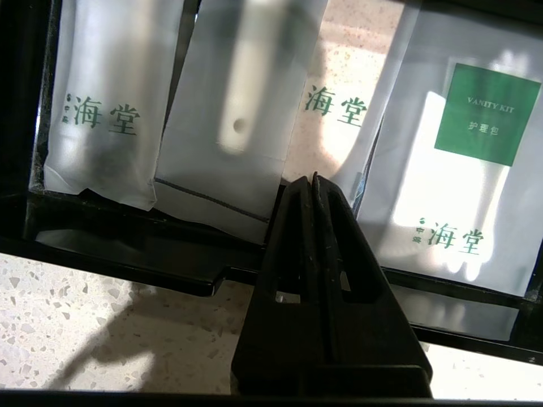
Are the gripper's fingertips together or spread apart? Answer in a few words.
Together at the tips
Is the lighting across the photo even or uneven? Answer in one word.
Uneven
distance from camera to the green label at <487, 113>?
0.120 m
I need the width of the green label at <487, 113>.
0.028 m
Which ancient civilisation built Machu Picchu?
The Inca civilisation built Machu Picchu.
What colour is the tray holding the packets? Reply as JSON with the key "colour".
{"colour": "black"}
